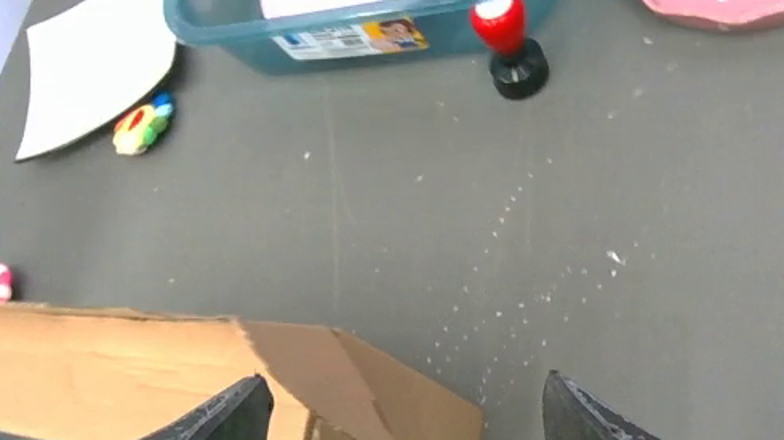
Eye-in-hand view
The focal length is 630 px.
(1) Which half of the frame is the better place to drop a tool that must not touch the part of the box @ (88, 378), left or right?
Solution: Right
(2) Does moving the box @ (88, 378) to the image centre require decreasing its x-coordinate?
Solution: No
